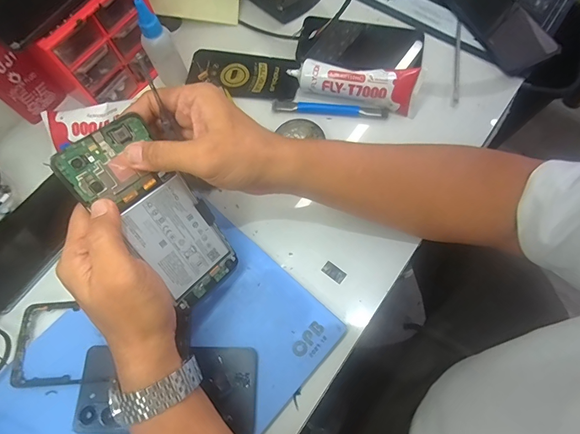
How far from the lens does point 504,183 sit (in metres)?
0.32

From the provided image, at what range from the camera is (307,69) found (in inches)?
16.57

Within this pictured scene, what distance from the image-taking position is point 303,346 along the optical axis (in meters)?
0.34

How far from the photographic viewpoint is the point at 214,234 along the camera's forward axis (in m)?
0.33

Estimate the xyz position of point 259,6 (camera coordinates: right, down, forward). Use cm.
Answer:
(-4.3, -29.5, 49.8)

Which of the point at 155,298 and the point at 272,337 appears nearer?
the point at 155,298

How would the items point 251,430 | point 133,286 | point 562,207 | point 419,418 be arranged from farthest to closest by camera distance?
point 419,418
point 251,430
point 562,207
point 133,286

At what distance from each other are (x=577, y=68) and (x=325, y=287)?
3.339 ft

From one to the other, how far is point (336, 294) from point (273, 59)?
1.028ft

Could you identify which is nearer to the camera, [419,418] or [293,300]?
[293,300]

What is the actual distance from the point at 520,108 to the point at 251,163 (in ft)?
2.56

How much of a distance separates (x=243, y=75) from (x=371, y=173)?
247 millimetres

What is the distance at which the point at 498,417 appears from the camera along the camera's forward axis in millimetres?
295

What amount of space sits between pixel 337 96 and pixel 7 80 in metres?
0.37

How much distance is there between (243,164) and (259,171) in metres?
0.02

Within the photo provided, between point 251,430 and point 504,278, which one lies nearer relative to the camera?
point 251,430

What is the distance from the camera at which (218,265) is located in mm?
336

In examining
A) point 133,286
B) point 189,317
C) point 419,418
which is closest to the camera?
point 133,286

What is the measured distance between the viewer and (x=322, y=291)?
36.7 centimetres

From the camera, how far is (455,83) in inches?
17.47

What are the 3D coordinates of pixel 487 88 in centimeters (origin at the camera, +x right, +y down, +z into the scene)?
(24.2, -15.7, 43.7)

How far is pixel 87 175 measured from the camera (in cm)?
26.1

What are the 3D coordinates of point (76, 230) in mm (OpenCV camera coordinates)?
(-156, 10, 259)
